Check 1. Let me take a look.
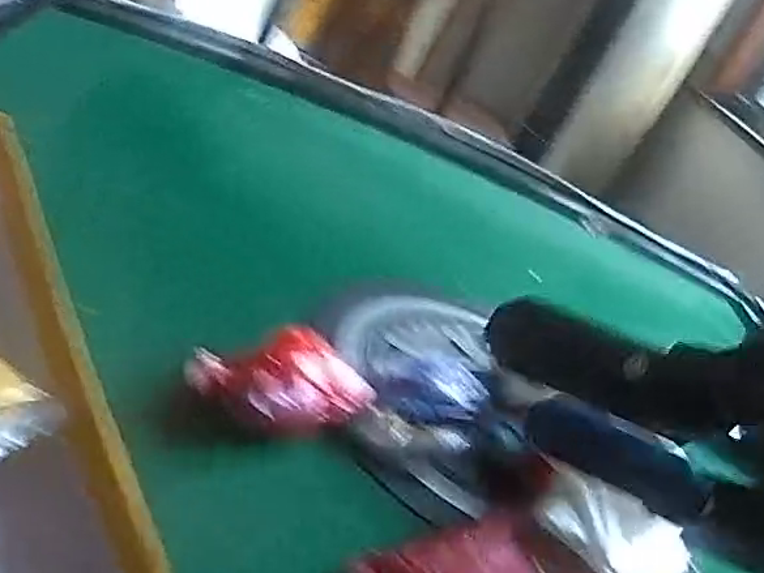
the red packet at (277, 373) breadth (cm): 4.3
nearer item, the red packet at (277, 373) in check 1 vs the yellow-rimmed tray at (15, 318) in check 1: yellow-rimmed tray
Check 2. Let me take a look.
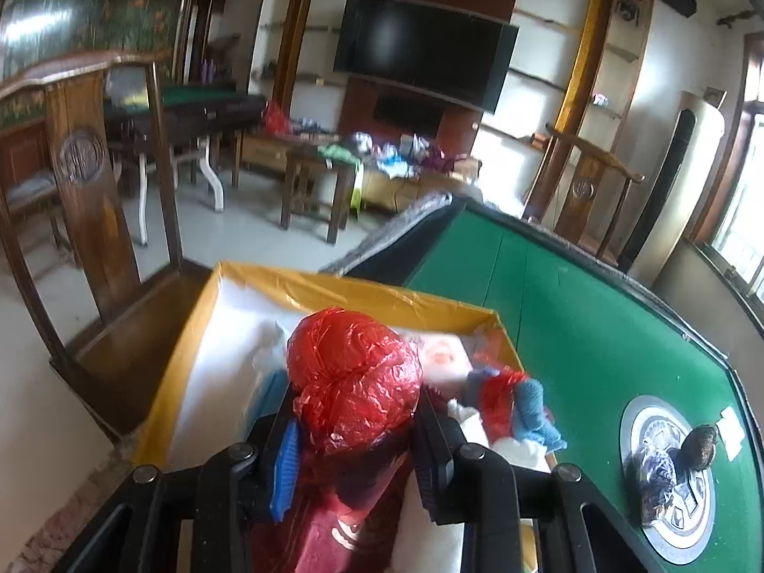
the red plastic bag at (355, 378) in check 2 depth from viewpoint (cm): 9.9
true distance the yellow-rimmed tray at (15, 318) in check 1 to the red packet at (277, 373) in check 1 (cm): 10.9
